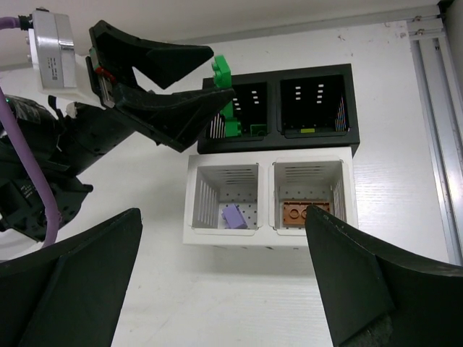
Query: If the gripper needs to retreat from the green lego brick at (257, 129), does it go right or left from the camera's viewpoint?
Result: left
Query: In a coordinate system for this image where y increases upward, would the purple brick at (232, 215) get a lower y value than the green lego brick at (257, 129)?
Result: yes
